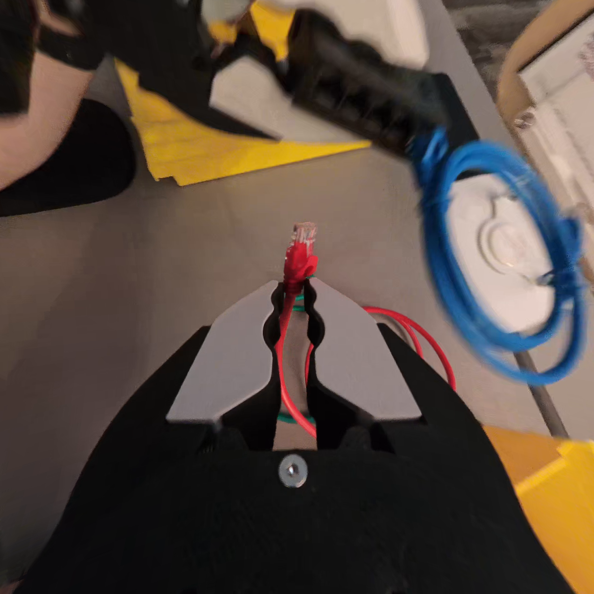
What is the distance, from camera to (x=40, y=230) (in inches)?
10.62

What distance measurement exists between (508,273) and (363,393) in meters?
0.399

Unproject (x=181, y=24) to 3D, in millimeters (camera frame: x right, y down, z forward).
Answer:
(-46, -107, 98)

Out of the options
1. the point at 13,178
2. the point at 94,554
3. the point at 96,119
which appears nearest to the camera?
the point at 94,554

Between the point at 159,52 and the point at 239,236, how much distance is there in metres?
0.202

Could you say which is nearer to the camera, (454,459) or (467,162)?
(454,459)

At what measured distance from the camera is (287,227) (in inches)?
12.53

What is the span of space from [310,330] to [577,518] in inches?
14.06

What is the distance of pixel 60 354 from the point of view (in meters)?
0.251

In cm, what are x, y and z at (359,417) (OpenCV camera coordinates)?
(1.6, 3.1, 6.4)

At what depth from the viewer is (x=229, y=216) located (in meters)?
0.308

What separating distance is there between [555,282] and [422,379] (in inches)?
5.63

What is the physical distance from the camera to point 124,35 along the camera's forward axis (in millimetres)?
101

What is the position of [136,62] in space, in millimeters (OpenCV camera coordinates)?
(-70, -102, 109)

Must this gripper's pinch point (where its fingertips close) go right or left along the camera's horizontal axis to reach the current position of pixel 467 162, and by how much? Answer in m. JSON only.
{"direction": "right", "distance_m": 0.088}

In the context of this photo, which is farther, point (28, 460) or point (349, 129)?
point (28, 460)

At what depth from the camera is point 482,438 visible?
5.9 cm

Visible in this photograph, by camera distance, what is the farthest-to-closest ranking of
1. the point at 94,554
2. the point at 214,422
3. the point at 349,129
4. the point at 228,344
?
the point at 349,129, the point at 228,344, the point at 214,422, the point at 94,554

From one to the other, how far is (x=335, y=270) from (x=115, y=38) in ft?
0.849

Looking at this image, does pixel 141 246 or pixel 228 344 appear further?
pixel 141 246

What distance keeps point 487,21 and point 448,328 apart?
2453mm

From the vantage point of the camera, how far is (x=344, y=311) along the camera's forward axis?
0.337 feet

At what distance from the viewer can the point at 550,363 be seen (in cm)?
34.3

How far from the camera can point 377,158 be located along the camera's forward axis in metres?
0.360

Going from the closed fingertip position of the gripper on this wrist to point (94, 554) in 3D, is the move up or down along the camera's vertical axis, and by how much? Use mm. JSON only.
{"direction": "down", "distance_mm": 48}

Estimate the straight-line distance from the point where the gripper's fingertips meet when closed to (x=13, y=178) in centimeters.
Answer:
30.4

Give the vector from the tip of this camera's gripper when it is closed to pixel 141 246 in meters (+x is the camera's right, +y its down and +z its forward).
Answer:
(-0.176, -0.051, 0.139)
